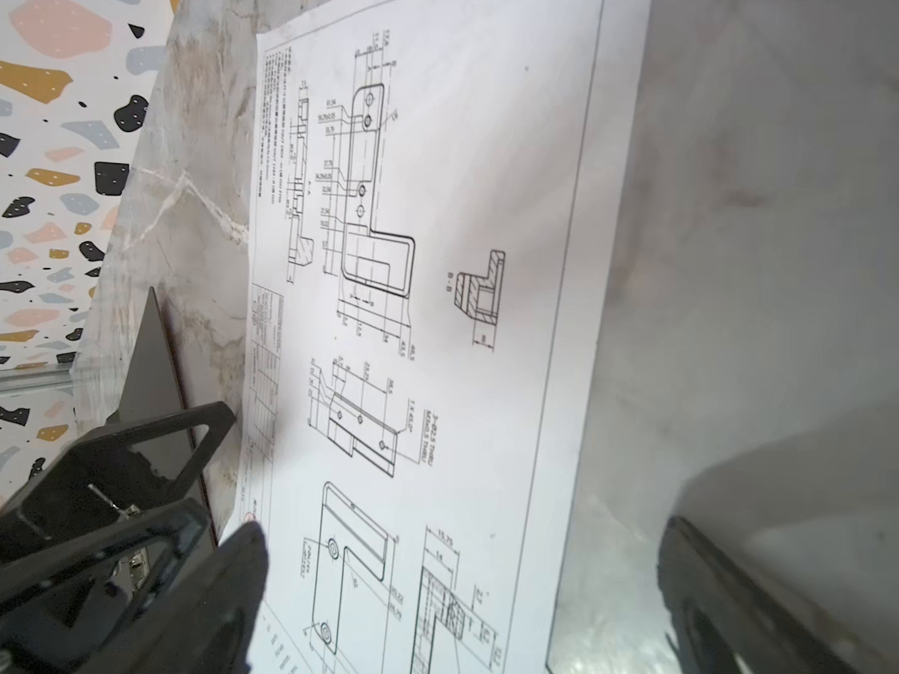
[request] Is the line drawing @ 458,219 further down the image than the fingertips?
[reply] No.
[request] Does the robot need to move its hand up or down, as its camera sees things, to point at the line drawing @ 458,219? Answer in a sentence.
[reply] Move up in the image.
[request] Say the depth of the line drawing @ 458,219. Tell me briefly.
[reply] Around 13.5 centimeters.
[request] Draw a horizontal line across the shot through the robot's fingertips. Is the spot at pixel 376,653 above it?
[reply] No.
